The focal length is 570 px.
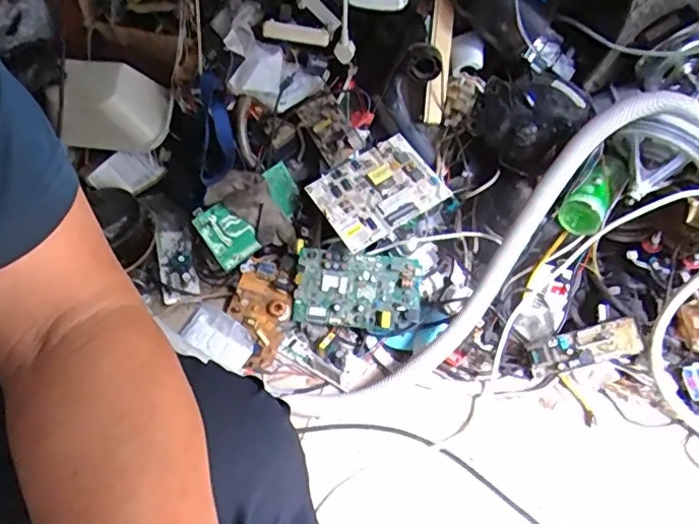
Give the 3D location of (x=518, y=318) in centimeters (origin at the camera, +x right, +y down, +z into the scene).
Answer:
(29.6, 9.9, 99.4)

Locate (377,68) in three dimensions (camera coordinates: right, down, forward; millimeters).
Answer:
(48, -334, 981)

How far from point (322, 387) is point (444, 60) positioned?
579 millimetres

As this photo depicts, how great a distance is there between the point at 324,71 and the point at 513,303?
531 millimetres

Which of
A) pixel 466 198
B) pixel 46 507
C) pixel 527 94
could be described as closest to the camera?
pixel 46 507

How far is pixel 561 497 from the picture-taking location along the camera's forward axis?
84.1 centimetres

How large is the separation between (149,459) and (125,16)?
949 mm

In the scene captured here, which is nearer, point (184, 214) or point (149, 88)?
point (149, 88)

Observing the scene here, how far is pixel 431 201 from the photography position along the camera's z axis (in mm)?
932

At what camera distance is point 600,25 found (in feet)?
2.832

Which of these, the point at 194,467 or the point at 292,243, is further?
the point at 292,243

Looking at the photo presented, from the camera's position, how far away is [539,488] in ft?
2.778

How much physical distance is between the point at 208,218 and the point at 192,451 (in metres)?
0.735

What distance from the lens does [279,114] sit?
1.043 metres

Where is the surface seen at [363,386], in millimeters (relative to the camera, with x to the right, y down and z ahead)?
(23, 205, 937)

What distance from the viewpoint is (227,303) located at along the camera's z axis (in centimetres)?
98.4

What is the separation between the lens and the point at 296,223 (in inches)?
39.58

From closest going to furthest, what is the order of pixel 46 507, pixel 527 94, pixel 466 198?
pixel 46 507, pixel 527 94, pixel 466 198

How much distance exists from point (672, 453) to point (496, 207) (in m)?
0.482

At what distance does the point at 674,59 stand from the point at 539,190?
26.9 cm

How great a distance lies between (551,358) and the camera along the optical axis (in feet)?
3.035

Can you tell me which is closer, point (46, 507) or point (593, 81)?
point (46, 507)

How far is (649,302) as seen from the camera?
3.197 ft
